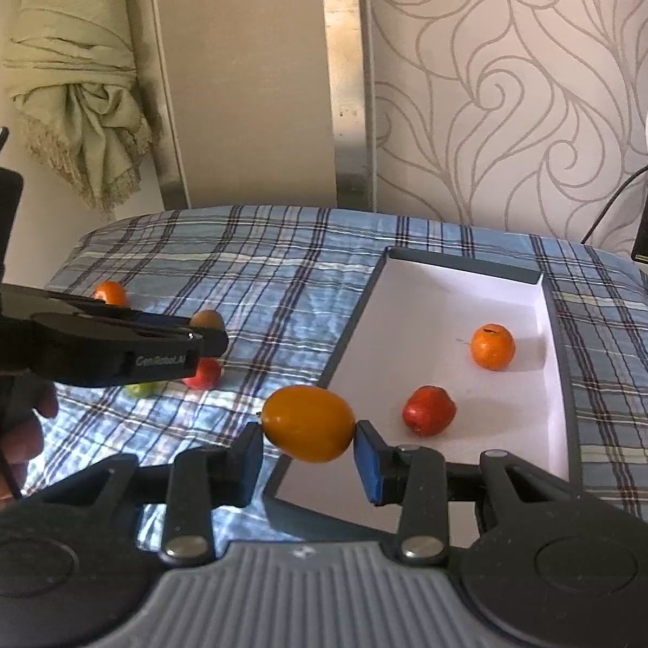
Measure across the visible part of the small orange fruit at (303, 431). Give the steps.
Actual size ≈ 2.7 cm
Edge pixels: (295, 458), (319, 387)
Size in pixels = √((319 − 295)² + (458 − 387)²) = 75 px
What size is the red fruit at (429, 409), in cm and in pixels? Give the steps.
Actual size ≈ 3.4 cm
Edge pixels: (407, 427), (448, 395)
Size in pixels = √((448 − 407)² + (427 − 395)²) = 52 px
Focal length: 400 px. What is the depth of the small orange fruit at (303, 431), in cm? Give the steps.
Distance = focal length × actual size ÷ size in pixels = 400 × 2.7 ÷ 75 = 14.4 cm
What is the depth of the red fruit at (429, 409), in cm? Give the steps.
Distance = focal length × actual size ÷ size in pixels = 400 × 3.4 ÷ 52 = 26.2 cm
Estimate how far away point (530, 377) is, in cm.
29.5
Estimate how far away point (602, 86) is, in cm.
39.7
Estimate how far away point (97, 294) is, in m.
0.407
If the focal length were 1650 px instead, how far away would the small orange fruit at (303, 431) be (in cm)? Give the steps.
Distance = focal length × actual size ÷ size in pixels = 1650 × 2.7 ÷ 75 = 59.4 cm
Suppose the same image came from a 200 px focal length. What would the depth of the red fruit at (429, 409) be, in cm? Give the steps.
Distance = focal length × actual size ÷ size in pixels = 200 × 3.4 ÷ 52 = 13.1 cm
